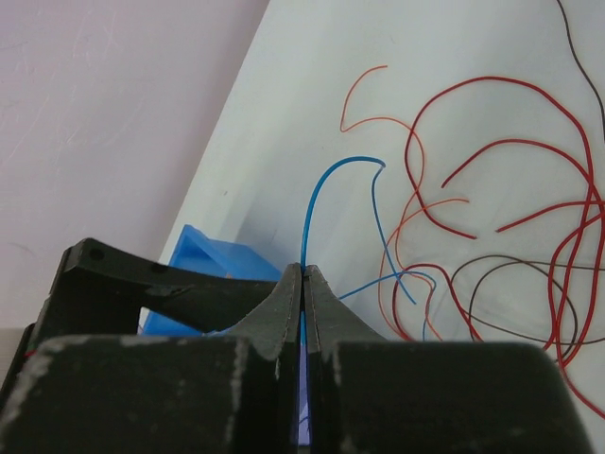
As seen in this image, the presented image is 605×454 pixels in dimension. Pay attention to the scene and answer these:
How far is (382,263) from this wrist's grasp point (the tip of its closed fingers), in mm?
299

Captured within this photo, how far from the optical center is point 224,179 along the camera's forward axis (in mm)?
634

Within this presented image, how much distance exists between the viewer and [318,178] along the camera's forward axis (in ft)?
1.67

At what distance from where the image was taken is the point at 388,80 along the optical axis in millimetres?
466

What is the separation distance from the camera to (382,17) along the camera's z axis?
19.12 inches

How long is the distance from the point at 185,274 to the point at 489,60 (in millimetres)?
381

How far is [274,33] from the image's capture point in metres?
0.61

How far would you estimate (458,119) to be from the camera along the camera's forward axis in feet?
1.32

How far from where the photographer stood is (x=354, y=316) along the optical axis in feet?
0.30

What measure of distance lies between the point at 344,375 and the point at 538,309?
369 mm

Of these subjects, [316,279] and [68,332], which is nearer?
[316,279]

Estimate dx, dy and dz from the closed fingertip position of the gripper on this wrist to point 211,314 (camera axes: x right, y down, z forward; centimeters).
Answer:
(-5.8, 3.6, 8.0)

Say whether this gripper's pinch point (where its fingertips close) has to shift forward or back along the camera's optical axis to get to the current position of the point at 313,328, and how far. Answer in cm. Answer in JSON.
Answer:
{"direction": "back", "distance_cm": 6.6}

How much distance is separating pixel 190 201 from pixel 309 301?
2.052 feet

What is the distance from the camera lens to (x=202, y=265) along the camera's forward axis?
0.53m

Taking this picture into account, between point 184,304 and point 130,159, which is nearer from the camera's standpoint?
point 184,304

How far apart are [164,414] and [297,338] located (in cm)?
5.1

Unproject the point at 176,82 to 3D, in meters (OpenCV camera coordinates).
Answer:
(-0.223, -0.251, 0.629)

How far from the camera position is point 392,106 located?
456 millimetres

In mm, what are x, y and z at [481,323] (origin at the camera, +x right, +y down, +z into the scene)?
(171, 93, 359)

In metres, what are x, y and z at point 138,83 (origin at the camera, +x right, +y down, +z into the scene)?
(-0.271, -0.234, 0.590)

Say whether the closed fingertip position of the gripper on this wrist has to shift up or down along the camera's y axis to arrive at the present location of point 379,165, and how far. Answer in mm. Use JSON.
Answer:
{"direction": "up", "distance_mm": 95}

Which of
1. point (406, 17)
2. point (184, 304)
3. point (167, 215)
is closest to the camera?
point (184, 304)

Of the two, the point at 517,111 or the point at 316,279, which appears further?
the point at 517,111

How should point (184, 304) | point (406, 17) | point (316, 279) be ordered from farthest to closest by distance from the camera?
1. point (406, 17)
2. point (184, 304)
3. point (316, 279)

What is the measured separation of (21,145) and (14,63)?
0.358 feet

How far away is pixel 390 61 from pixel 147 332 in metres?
0.49
